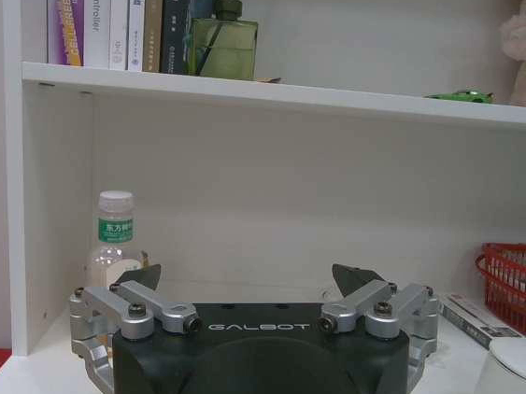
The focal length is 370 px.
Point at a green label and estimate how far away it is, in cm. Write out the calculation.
Pixel: (111, 231)
Opposite edges: (98, 230), (133, 230)
Size in pixels = 133 - 98 = 35 px
True size ~ 4.1 cm
Distance = focal length * true size / size in pixels = 370 * 4.1 / 35 = 43.3 cm
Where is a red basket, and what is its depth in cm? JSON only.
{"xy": [502, 261], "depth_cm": 61.8}
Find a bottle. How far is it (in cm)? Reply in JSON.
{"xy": [221, 41], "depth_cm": 49.8}
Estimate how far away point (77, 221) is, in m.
0.593
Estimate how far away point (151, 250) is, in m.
0.676
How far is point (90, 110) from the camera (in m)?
0.612
